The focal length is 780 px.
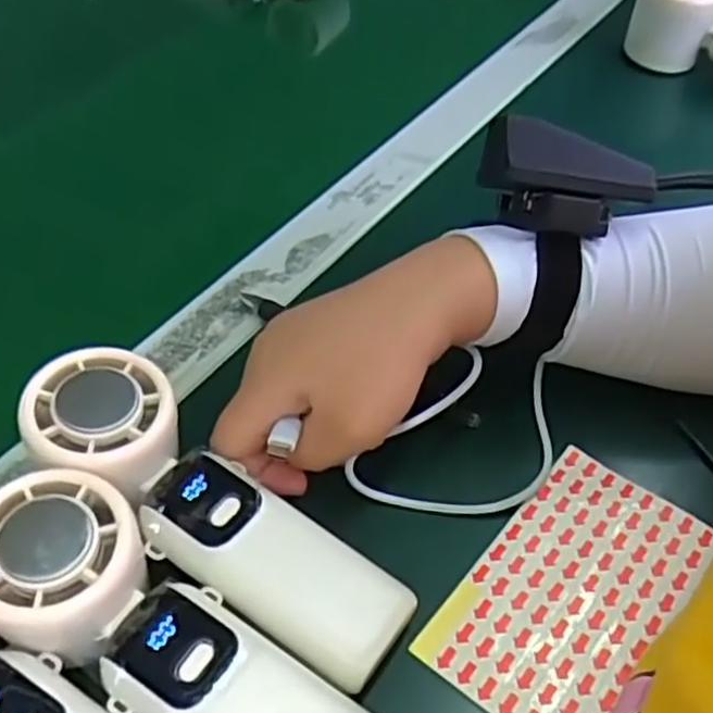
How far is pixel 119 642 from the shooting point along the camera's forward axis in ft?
0.84

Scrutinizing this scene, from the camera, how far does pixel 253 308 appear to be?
40.0 centimetres

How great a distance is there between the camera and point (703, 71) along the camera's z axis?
56.1cm

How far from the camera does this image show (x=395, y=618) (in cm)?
27.7

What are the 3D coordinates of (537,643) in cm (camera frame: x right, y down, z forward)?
(6.8, 10.9, 28.9)

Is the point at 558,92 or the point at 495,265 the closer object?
the point at 495,265

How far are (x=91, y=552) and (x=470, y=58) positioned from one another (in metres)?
1.17

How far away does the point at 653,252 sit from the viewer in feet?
1.08

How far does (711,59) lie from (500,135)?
329 millimetres

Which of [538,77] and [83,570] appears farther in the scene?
[538,77]

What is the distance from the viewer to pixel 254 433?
0.31 meters

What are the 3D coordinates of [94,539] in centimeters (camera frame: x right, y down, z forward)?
(-8.7, 6.1, 26.2)

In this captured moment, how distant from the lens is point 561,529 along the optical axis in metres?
0.32

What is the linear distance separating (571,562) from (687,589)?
4.6 centimetres

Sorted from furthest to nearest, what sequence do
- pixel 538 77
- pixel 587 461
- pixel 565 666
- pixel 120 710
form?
pixel 538 77, pixel 587 461, pixel 565 666, pixel 120 710

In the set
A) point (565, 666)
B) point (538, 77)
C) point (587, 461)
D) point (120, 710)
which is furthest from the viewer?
point (538, 77)

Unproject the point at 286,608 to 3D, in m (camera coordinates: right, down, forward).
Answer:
(-0.025, 0.089, 0.275)

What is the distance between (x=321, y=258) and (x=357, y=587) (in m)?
0.20

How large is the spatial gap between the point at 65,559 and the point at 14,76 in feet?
2.43

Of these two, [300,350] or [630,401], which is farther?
[630,401]

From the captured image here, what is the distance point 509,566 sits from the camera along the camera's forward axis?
310mm

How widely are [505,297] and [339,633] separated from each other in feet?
0.47

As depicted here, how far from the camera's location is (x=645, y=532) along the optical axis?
0.32 meters
